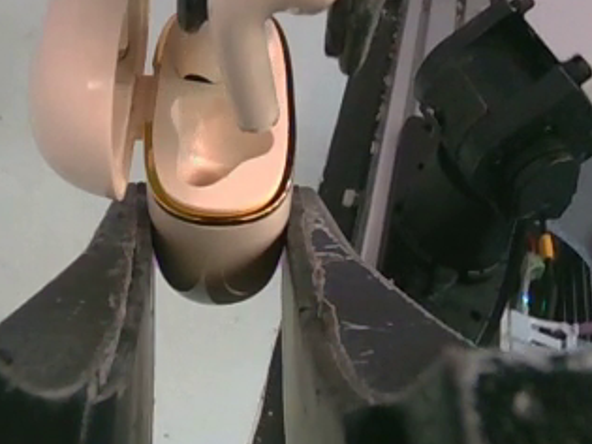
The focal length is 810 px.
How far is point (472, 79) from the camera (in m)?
0.385
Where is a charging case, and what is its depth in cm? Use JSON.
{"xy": [108, 104], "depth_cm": 11.1}
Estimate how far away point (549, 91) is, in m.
0.360
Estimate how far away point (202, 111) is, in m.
0.123
